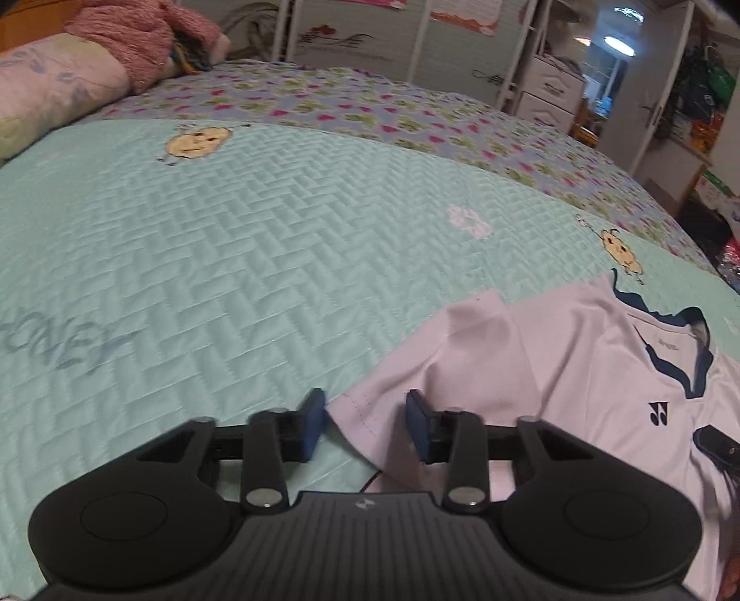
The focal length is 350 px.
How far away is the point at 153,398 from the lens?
0.466ft

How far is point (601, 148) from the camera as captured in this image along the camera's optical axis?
2.085 meters

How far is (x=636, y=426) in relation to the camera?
17.1 centimetres

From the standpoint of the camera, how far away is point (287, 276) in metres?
0.218

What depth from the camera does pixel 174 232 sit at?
226mm

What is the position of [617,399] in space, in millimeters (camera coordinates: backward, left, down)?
(-191, -177, 59)

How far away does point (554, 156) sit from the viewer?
656 mm

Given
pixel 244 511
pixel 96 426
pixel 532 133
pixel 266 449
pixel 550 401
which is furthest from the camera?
pixel 532 133

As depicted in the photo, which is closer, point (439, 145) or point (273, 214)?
point (273, 214)

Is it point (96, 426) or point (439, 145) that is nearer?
point (96, 426)

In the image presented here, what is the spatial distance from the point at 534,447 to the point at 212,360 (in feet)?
0.491

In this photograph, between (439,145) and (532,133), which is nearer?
(439,145)

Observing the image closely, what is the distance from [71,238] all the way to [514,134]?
867mm

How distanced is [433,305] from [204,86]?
74.2cm

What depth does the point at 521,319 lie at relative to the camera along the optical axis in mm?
233

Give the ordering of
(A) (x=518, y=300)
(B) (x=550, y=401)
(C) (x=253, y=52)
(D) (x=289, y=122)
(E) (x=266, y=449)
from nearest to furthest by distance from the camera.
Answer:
(E) (x=266, y=449), (B) (x=550, y=401), (A) (x=518, y=300), (D) (x=289, y=122), (C) (x=253, y=52)

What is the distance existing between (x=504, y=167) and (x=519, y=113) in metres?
1.610

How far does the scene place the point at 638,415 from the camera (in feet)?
0.587

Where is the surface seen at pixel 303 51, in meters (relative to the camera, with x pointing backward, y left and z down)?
(-1.473, 0.337, -1.452)

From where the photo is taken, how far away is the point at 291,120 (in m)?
0.450

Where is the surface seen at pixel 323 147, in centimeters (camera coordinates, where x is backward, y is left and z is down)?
(-38.2, 4.9, -20.3)

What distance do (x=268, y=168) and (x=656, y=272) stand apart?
0.542 meters

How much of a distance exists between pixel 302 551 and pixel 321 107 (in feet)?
2.069
